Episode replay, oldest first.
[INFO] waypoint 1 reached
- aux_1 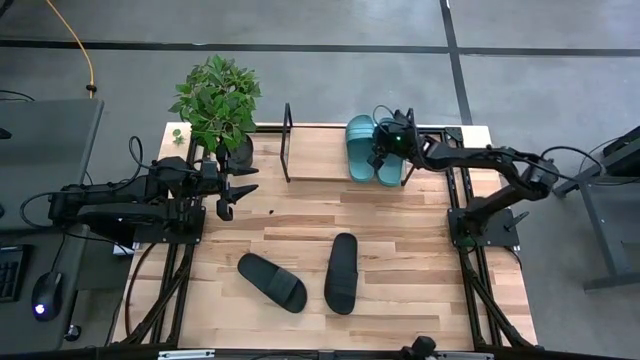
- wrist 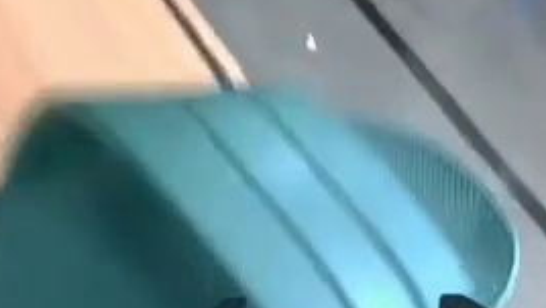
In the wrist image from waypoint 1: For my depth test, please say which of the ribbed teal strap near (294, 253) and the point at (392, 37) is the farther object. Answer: The point at (392, 37).
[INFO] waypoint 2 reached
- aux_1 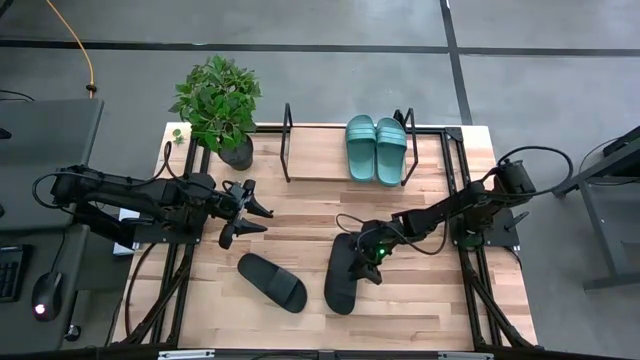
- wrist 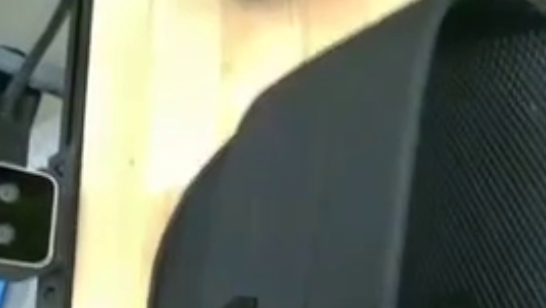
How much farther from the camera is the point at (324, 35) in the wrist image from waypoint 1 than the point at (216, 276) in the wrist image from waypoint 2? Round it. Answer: 170 centimetres.
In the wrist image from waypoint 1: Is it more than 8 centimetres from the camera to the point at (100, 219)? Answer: Yes.
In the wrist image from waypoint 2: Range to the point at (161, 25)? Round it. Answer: 28 centimetres.
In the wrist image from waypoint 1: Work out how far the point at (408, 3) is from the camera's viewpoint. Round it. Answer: 210 centimetres.
